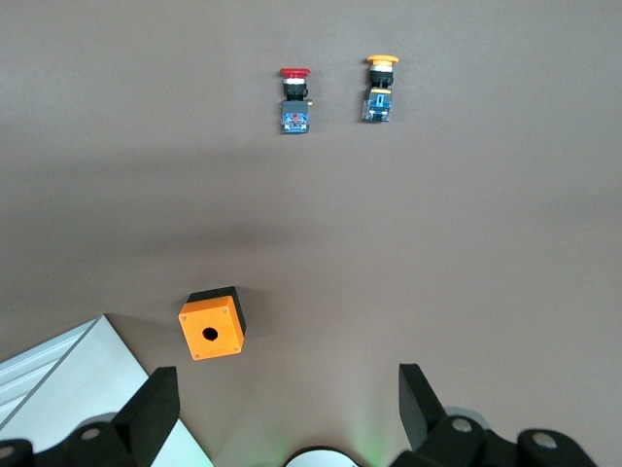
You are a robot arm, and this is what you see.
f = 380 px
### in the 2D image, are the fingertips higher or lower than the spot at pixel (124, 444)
higher

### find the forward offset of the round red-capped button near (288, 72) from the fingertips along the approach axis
around 319 millimetres

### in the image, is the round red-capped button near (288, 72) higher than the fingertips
yes

